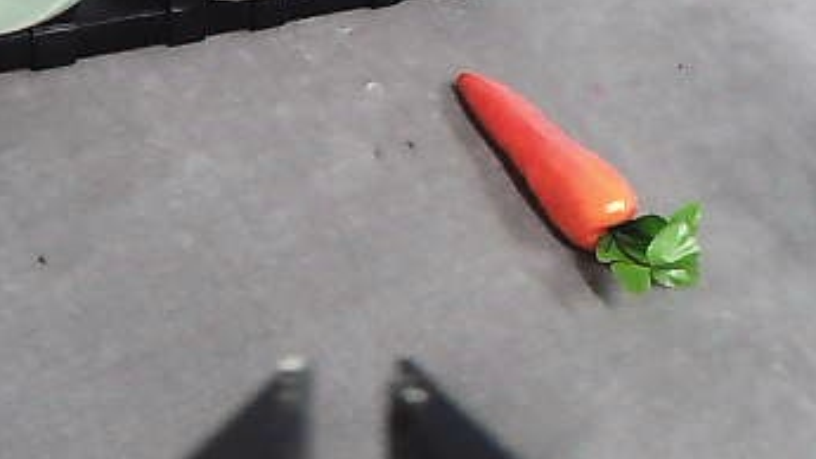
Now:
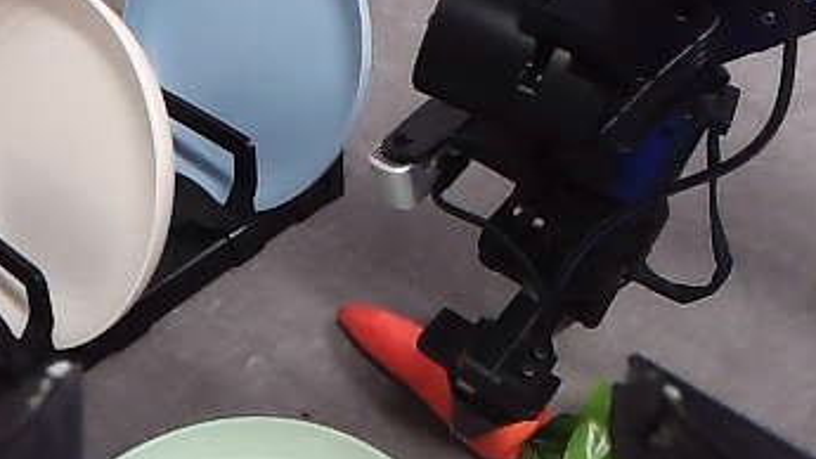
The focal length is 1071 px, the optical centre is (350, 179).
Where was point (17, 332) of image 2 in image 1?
out of view
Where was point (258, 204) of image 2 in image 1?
out of view
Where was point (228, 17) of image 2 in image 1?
out of view
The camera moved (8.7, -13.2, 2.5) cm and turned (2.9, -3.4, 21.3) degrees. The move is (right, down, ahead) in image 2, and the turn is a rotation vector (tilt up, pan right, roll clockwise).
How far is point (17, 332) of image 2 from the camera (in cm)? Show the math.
Same point in image 1: out of view, so can't triangulate
Depth ≈ 58.0 cm
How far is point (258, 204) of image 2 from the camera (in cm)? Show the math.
Same point in image 1: out of view, so can't triangulate
Depth ≈ 64.9 cm
